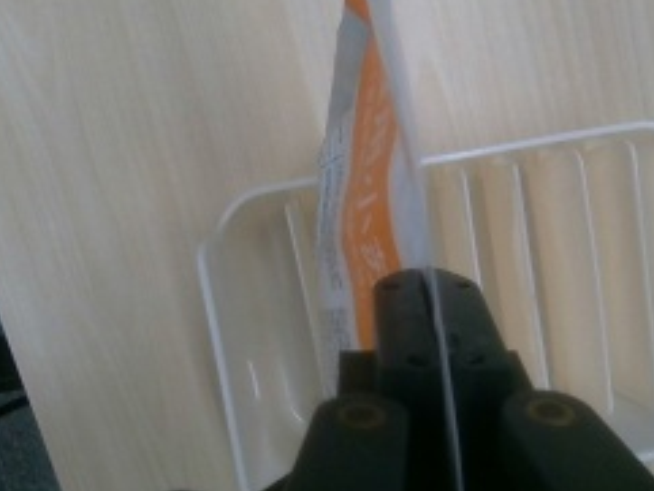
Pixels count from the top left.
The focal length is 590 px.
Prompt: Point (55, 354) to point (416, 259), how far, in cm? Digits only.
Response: 26.9

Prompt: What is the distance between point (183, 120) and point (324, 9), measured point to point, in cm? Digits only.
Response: 9.4

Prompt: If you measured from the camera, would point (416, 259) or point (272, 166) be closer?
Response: point (416, 259)

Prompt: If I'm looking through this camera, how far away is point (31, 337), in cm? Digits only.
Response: 32.2

